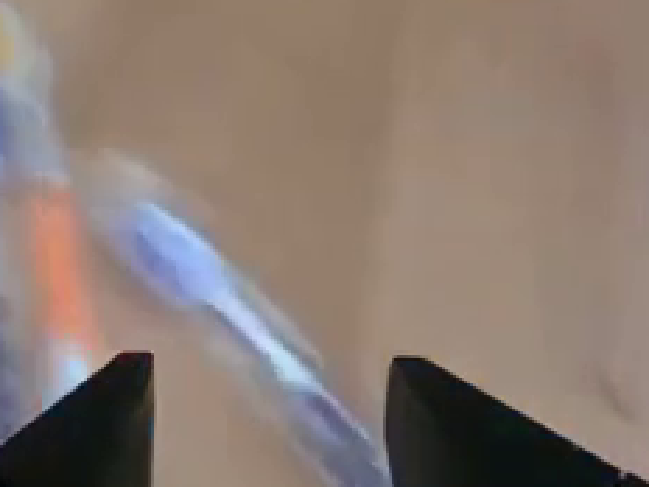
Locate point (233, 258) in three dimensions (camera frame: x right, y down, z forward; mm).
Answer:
(-25, 4, 245)

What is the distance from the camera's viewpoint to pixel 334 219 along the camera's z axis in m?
0.259

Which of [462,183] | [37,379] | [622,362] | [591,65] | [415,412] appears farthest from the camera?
[591,65]

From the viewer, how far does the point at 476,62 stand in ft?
1.000

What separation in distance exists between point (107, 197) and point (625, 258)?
0.147 meters

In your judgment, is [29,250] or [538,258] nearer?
[29,250]

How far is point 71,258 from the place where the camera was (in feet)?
0.774

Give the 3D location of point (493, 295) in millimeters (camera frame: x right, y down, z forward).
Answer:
(44, 14, 255)

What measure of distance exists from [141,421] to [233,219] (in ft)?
0.546

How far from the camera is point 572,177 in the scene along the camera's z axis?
28.4cm

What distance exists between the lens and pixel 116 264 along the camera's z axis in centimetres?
23.8

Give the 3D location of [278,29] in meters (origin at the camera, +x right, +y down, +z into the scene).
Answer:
(-0.016, -0.070, 0.298)

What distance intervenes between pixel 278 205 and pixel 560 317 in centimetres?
8.2

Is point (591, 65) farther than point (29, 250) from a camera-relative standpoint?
Yes

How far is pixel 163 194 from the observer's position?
25.3cm

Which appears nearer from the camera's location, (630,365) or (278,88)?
(630,365)

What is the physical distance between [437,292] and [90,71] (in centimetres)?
12.4

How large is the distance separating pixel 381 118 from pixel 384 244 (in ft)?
0.152

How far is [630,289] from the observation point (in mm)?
265

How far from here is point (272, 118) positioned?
275mm

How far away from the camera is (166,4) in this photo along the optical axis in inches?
11.65

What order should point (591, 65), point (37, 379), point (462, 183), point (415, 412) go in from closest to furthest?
1. point (415, 412)
2. point (37, 379)
3. point (462, 183)
4. point (591, 65)
